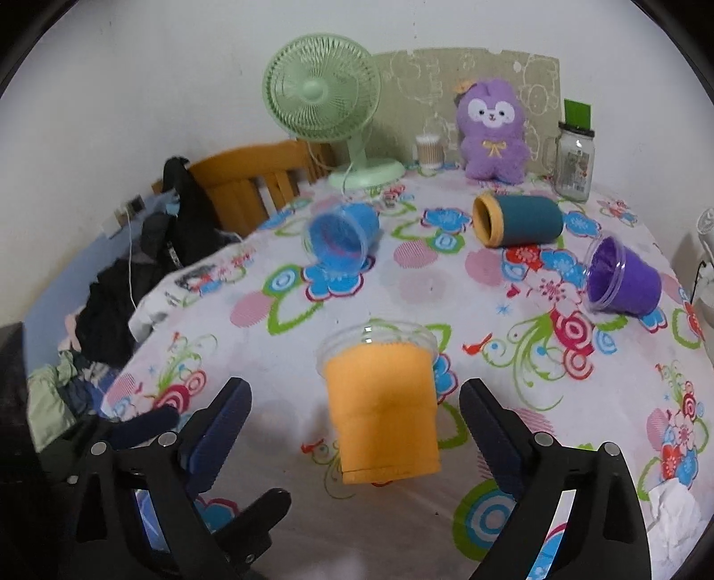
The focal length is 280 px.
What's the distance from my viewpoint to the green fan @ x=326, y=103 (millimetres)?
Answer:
approx. 363 mm
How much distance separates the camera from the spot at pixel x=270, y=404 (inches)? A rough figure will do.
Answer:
approx. 8 in
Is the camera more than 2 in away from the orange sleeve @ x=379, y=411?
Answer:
yes
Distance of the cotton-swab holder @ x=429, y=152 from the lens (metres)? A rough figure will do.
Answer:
approx. 0.51 m
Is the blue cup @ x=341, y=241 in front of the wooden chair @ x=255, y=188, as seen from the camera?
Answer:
yes
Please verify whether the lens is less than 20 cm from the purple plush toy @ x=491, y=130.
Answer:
no
